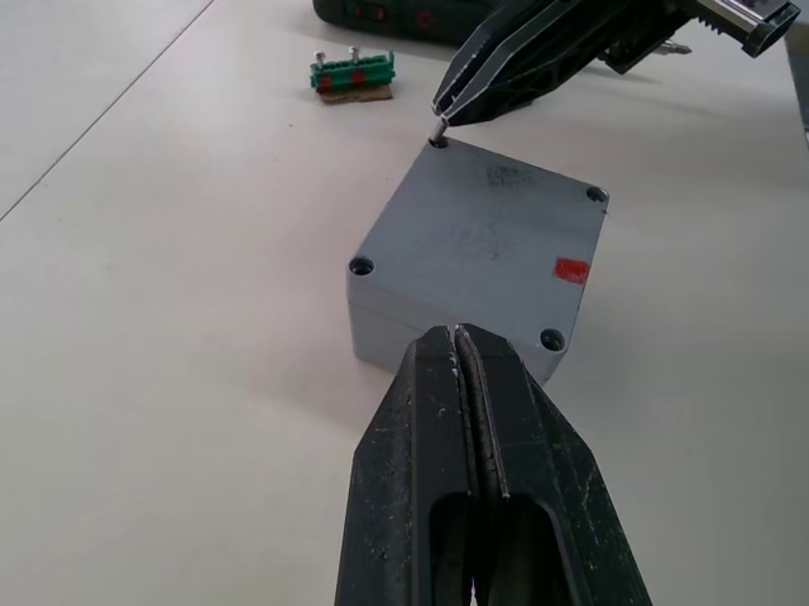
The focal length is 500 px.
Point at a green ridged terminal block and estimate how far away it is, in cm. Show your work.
Position in the image: (338, 76)
Edge pixels: (311, 79), (393, 67)
Apparent size = sqrt((393 - 311)^2 + (79 - 67)^2) = 83 px
True size: about 4.4 cm
Distance = focal length * true size / apparent size = 500 * 4.4 / 83 = 26.5 cm
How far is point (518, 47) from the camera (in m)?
0.147
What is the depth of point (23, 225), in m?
0.211
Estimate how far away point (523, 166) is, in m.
0.163
